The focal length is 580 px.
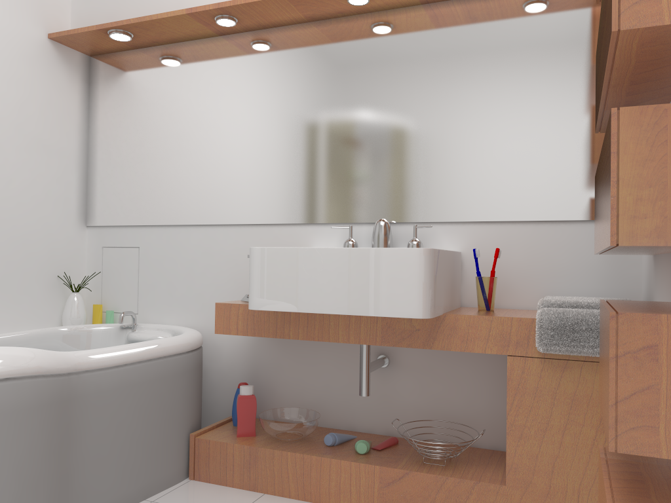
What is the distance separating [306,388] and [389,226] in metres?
0.80

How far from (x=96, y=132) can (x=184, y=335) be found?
1289 mm

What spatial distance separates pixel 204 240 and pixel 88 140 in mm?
893

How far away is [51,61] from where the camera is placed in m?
2.80

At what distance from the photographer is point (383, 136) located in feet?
7.89

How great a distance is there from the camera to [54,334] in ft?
8.36

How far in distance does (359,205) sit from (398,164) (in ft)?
0.77

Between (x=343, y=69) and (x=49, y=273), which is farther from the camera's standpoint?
(x=49, y=273)

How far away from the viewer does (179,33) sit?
2.70m

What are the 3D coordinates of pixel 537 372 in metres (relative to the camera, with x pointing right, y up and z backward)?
(0.64, -0.38, -1.83)

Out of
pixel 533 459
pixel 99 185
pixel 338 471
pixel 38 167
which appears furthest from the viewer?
pixel 99 185

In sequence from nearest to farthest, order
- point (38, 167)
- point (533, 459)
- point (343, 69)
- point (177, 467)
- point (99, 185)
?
point (533, 459)
point (177, 467)
point (343, 69)
point (38, 167)
point (99, 185)

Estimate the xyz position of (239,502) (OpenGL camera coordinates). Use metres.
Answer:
(-0.35, -0.91, -2.11)

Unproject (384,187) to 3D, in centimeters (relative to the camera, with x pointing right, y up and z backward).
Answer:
(20, 26, -240)

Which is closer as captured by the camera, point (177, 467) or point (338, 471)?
point (338, 471)

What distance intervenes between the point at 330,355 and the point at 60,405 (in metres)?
1.10

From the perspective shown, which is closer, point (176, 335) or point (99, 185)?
point (176, 335)

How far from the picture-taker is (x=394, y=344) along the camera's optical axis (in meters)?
2.01

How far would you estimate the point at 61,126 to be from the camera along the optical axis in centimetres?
286

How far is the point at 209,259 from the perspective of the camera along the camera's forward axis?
2.73 m

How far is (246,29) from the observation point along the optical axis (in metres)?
2.63

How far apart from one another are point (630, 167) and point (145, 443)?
1834mm

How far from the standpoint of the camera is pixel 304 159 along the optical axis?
254cm
